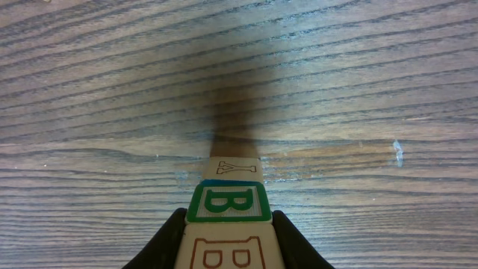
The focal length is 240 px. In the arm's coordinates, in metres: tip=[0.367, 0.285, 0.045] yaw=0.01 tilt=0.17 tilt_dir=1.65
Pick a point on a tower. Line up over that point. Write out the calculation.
Tower: pixel (227, 203)
Going straight down, the gripper lands at: (238, 171)
Gap right in the picture ≈ -0.004 m
Gap up in the picture ≈ 0.009 m (measured parallel to the ground, though from here the point appears below the landing spot)
Picture right, in the arm's axes = (cos(yaw), sin(yaw)) = (cos(0.01), sin(0.01)) = (1.000, 0.010)
Picture up, in the arm's axes = (-sin(yaw), cos(yaw)) = (-0.010, 1.000)
Move = gap right × picture right + gap up × picture up = -0.004 × (1.000, 0.010) + 0.009 × (-0.010, 1.000) = (-0.004, 0.009) m
Goal = tip + move = (0.367, 0.285) + (-0.004, 0.009) = (0.363, 0.294) m
Length of the move = √((-0.004)² + 0.009²) = 0.010 m
Lined up before moving (within 0.02 m)? 0.010 < 0.02, so yes
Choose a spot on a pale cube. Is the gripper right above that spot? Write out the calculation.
Pale cube: pixel (232, 252)
Going straight down, the gripper lands at: (238, 171)
Gap right in the picture ≈ -0.001 m
Gap up in the picture ≈ 0.006 m (measured parallel to the ground, though from here the point appears below the landing spot)
Picture right, in the arm's axes = (cos(yaw), sin(yaw)) = (cos(0.01), sin(0.01)) = (1.000, 0.010)
Picture up, in the arm's axes = (-sin(yaw), cos(yaw)) = (-0.010, 1.000)
Move = gap right × picture right + gap up × picture up = -0.001 × (1.000, 0.010) + 0.006 × (-0.010, 1.000) = (-0.001, 0.006) m
Goal = tip + move = (0.367, 0.285) + (-0.001, 0.006) = (0.366, 0.291) m
Length of the move = √((-0.001)² + 0.006²) = 0.006 m
Lined up (within 0.02 m)? 0.006 < 0.02, so yes
